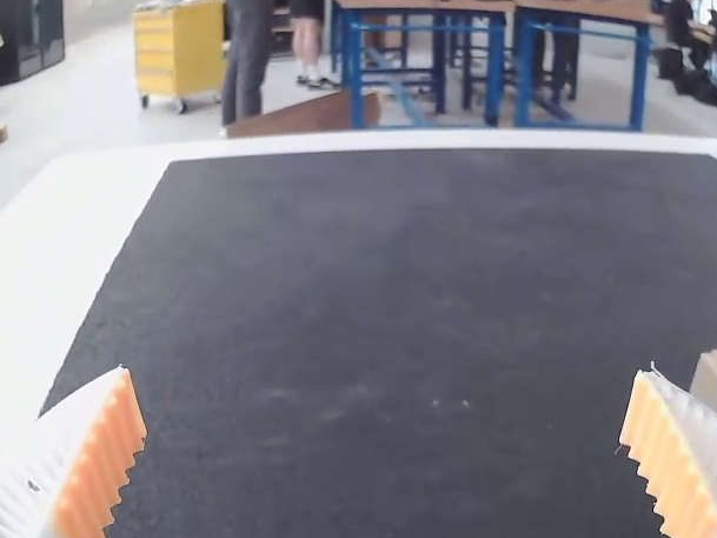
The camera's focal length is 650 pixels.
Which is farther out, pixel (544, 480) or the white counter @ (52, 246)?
white counter @ (52, 246)
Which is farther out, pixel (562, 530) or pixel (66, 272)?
pixel (66, 272)
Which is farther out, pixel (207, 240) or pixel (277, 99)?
pixel (277, 99)
